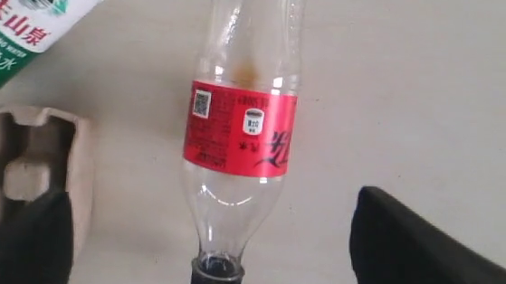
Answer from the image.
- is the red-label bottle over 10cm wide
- no
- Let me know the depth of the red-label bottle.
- 23.2cm
